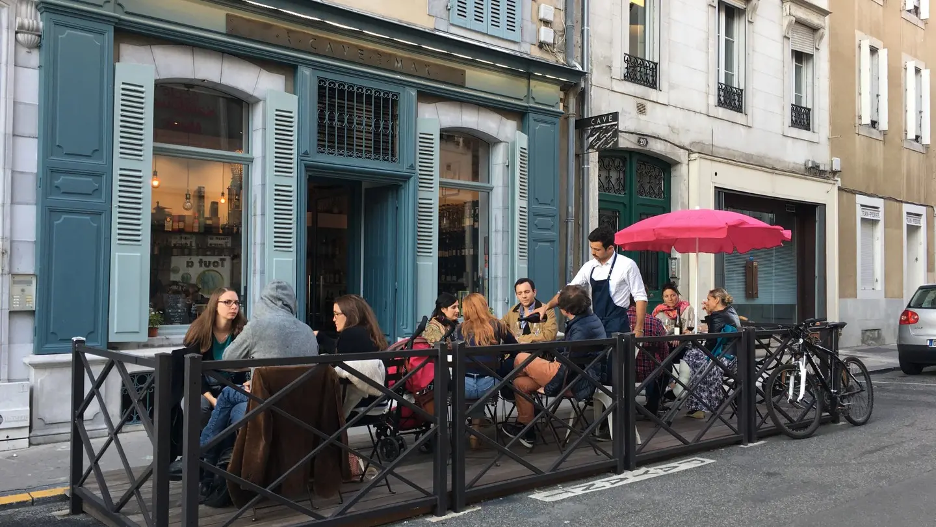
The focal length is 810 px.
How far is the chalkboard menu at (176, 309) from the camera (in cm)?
808.6
